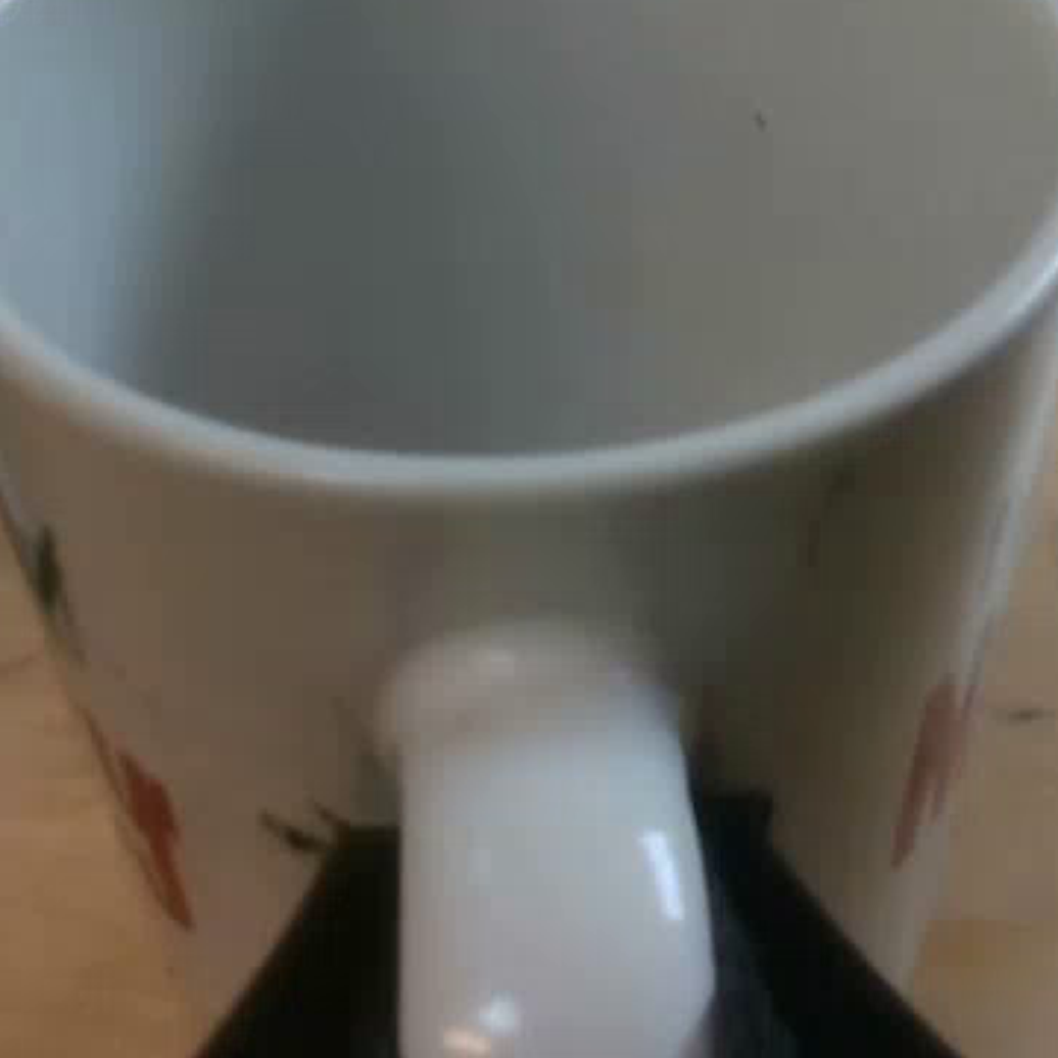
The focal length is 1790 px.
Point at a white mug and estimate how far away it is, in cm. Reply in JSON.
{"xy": [501, 271], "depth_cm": 16.9}
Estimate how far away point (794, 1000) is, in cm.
8.5
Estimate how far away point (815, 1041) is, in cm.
8.1
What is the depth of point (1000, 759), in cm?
23.8
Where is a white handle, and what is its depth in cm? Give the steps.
Pixel: (553, 889)
Opposite edges: (401, 947), (709, 930)
Apparent span = sqrt((709 - 401)**2 + (947 - 930)**2) = 308 px
Actual span ~ 1.6 cm
Distance = focal length * actual span / apparent span = 1790 * 1.6 / 308 = 9.3 cm
